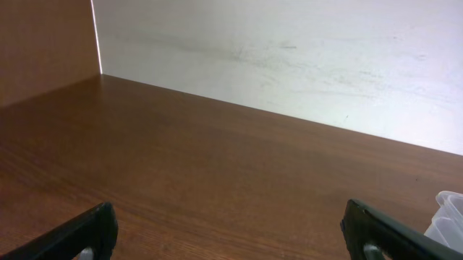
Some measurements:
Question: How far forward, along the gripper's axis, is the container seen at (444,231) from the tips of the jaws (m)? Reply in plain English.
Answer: The forward distance from the fingertips along the gripper's axis to the container is 0.099 metres.

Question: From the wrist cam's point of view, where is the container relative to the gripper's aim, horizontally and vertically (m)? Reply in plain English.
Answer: Before approaching the container, the arm must first move 0.219 metres right and 0.127 metres down.

